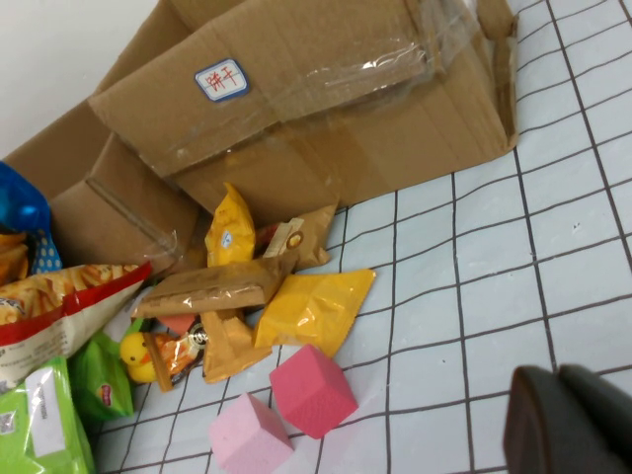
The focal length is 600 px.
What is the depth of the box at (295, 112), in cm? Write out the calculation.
Actual size ≈ 31.0 cm
Edge pixels: (96, 112), (514, 112)
Apparent size = 514 − 96 = 418 px
Depth = focal length × actual size / apparent size = 600 × 31.0 / 418 = 44.5 cm
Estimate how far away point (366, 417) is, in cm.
36.4
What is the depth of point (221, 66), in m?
0.401
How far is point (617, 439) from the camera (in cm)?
8.7
